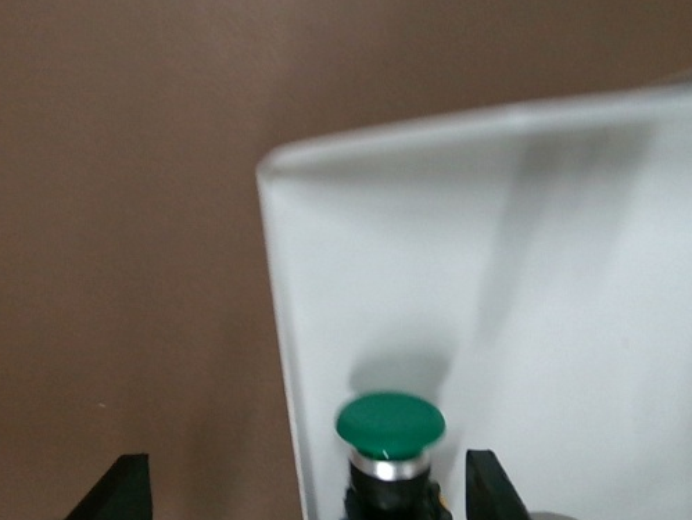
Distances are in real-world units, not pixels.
(1) Report the point-to-point distance between the spot at pixel (469, 63) and the spot at pixel (103, 218). Tell me briefly.
Solution: approx 20.3 cm
(2) Compute the depth of the spot at pixel (380, 398) in camera coordinates. Tell me briefly.
Solution: The spot at pixel (380, 398) sits about 23.0 cm away.
(3) Looking at this photo, what's the depth of the spot at pixel (469, 63)? Tell me briefly.
Solution: Close to 27.5 cm.
(4) Give the 3D distance separating the spot at pixel (81, 218) and the spot at pixel (380, 398). Tell me briefly.
Solution: Just about 17.6 cm.
(5) Roughly how far is the spot at pixel (157, 142) from the spot at pixel (273, 74) in the actual scene? Tell me briefly.
Solution: My estimate is 6.8 cm.
(6) What's the camera depth reading for the spot at pixel (103, 218)? Tell me briefly.
Solution: 27.3 cm.
